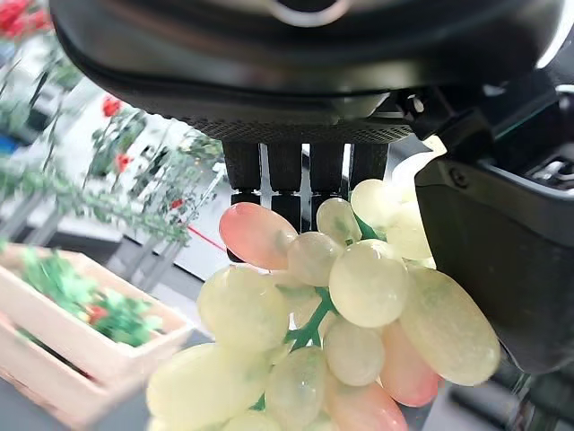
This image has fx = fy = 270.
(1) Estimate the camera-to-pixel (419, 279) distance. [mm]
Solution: 75 millimetres
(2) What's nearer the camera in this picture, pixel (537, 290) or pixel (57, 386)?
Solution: Pixel (537, 290)
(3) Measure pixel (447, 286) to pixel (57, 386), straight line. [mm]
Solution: 598 millimetres
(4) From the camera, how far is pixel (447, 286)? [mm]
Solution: 73 millimetres
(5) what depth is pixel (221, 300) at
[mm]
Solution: 80 millimetres
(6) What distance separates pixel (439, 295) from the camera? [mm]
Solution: 72 millimetres
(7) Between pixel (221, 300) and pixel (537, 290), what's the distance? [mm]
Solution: 78 millimetres
